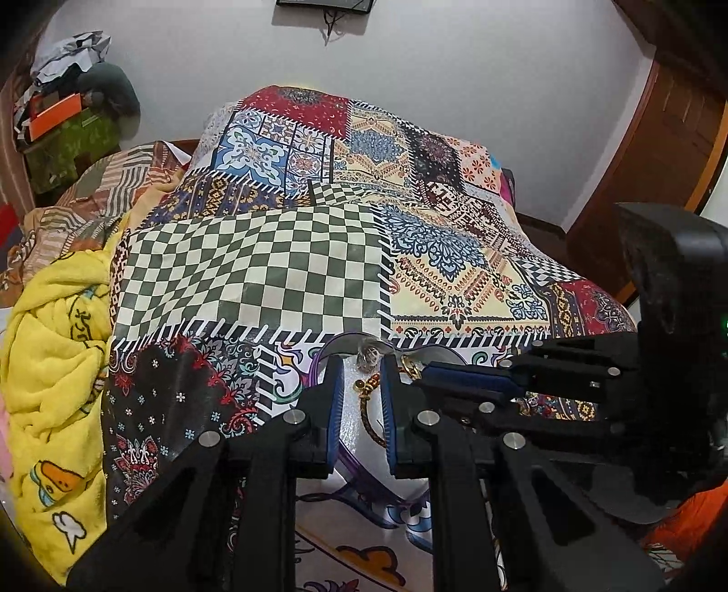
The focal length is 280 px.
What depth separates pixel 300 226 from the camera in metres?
0.223

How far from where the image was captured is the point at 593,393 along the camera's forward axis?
0.097m

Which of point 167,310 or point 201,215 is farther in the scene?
point 201,215

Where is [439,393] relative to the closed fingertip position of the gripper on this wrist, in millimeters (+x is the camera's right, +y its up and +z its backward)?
(38, -15, 0)

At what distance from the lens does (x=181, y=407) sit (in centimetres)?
13.4

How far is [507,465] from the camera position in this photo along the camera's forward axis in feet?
0.185

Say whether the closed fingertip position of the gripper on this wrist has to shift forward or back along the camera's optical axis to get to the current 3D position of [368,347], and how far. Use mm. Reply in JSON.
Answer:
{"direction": "forward", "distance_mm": 32}

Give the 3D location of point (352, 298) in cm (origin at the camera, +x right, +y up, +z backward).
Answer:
(-0.9, -0.4, -20.9)

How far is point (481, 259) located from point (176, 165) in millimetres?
809

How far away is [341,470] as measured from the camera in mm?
132

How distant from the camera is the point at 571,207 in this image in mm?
1722

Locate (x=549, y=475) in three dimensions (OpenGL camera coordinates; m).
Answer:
(0.047, -0.047, -0.049)

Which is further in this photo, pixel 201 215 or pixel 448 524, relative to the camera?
pixel 201 215

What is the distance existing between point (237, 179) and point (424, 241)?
0.290m

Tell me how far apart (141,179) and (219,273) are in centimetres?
70.3

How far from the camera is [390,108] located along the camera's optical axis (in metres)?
1.159

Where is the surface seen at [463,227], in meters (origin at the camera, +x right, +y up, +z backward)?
(0.183, 0.123, -0.490)

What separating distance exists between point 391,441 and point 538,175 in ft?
6.593

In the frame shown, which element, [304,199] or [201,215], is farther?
[304,199]

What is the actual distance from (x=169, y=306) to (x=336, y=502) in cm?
17.4

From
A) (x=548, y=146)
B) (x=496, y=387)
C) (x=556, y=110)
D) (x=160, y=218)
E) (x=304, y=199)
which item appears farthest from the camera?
(x=548, y=146)

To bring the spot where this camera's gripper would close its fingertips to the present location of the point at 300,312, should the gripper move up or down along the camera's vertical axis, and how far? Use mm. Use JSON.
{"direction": "up", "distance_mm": 22}

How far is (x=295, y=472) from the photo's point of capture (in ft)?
0.211

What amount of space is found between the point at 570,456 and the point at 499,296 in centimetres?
18.9

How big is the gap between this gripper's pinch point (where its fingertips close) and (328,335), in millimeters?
67

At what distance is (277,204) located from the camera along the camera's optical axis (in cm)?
38.3

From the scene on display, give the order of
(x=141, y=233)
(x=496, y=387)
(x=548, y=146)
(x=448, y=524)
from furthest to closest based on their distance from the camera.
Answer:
(x=548, y=146) > (x=141, y=233) > (x=496, y=387) > (x=448, y=524)
